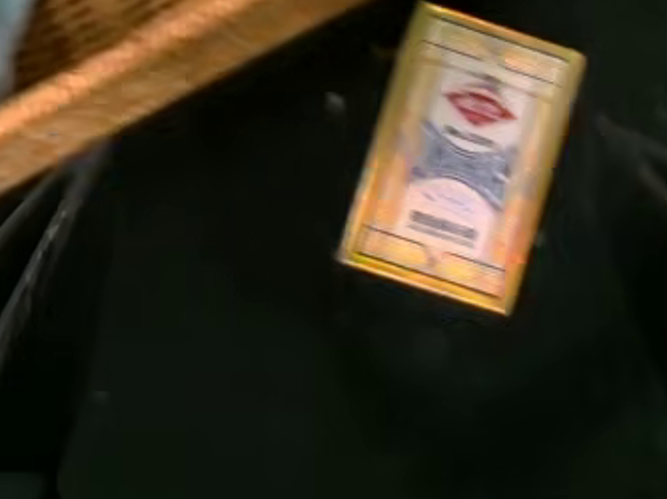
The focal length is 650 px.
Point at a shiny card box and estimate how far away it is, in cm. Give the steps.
Pixel: (470, 128)
Endpoints: (424, 288), (503, 28)
Apparent span = sqrt((503 - 424)^2 + (288 - 28)^2) = 272 px
True span: about 9.3 cm
Distance from the camera = focal length * true span / apparent span = 650 * 9.3 / 272 = 22.2 cm
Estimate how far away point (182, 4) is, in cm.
23.3
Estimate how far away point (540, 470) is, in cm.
23.2
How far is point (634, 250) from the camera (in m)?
0.104
